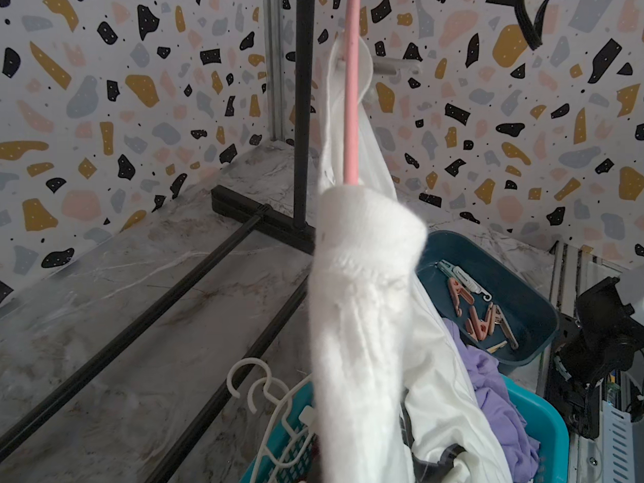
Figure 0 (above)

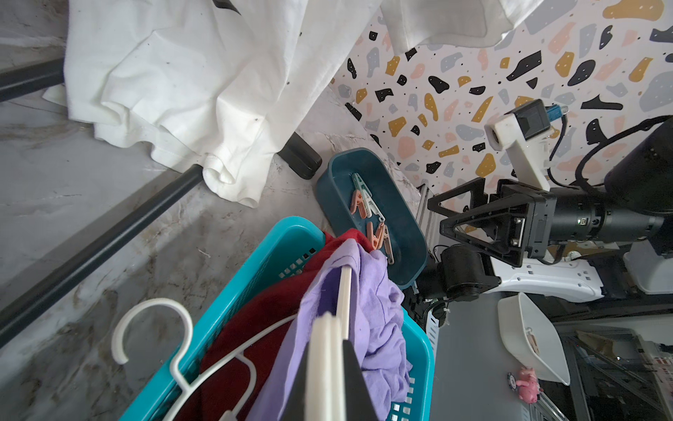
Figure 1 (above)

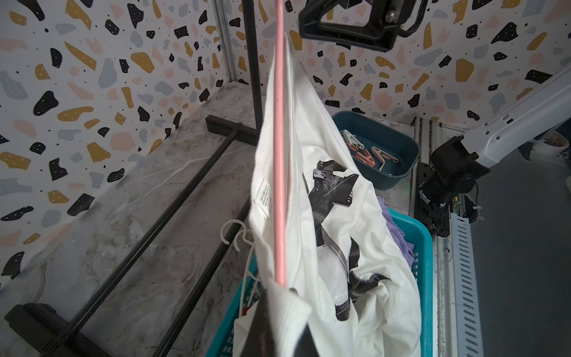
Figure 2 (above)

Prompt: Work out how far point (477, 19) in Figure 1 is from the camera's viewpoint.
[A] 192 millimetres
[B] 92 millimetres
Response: [A]

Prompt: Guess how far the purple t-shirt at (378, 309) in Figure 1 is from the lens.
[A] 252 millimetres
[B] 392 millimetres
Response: [A]

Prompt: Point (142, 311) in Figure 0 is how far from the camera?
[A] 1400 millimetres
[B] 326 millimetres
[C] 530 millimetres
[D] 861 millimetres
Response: [C]

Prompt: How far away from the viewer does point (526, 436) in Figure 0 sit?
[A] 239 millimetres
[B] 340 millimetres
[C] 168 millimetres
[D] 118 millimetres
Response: [B]

